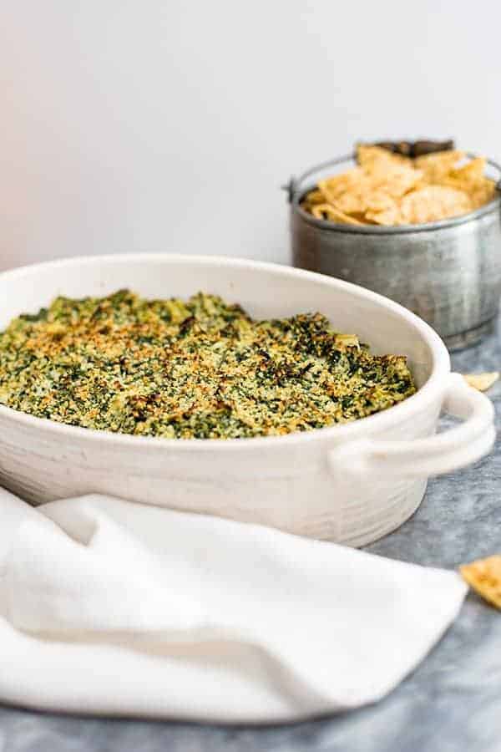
Work out how far pixel <208, 167> is from the camera's viewpoint. Use meters. Just the number.
=> 1.53
Identify the one closer to the camera: the tortilla chip seen at <433, 205> or pixel <54, 579>.
=> pixel <54, 579>
the depth at pixel <486, 276>, in meters? Just the number.
=> 1.29
How far does pixel <253, 289> lie from the point of view of this shot, in meters? Just the number.
=> 1.22
Please give distance of the tortilla chip seen at <433, 205> from pixel <486, 276>. Use meters. Just the number.
=> 0.06
How long would a straight line from pixel <54, 579> to pixel <208, 167> be, in meters? Just the number.
=> 0.62
